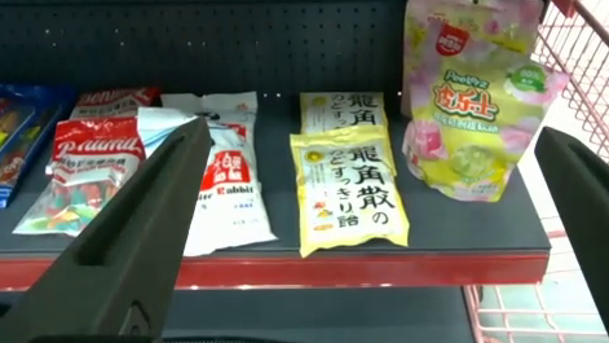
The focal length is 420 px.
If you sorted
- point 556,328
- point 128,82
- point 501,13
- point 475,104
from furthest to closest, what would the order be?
point 556,328 → point 128,82 → point 501,13 → point 475,104

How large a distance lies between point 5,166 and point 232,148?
0.305 metres

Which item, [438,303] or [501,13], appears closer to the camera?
[501,13]

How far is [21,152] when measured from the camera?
60.6cm

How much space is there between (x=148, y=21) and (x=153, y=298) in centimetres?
58.0

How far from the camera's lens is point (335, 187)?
525 mm

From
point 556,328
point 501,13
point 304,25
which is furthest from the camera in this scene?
point 556,328

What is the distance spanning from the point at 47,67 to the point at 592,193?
736 millimetres

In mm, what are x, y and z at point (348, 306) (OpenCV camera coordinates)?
(88, 263, 835)

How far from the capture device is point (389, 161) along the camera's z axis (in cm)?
56.2

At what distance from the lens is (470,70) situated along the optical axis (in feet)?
1.501

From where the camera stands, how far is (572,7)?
0.470 m

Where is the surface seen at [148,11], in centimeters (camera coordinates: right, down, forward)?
(-20.8, -21.5, 58.4)

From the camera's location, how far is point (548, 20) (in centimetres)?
53.5

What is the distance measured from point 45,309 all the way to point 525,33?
575mm

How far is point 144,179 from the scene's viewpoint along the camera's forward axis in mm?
104

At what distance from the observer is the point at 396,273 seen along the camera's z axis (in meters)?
0.492

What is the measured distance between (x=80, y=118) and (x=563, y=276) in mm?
965

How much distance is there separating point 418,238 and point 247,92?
337mm

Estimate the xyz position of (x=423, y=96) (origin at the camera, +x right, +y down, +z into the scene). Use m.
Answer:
(0.144, -0.090, 0.500)

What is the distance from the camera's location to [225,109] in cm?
63.7

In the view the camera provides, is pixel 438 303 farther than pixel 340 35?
Yes
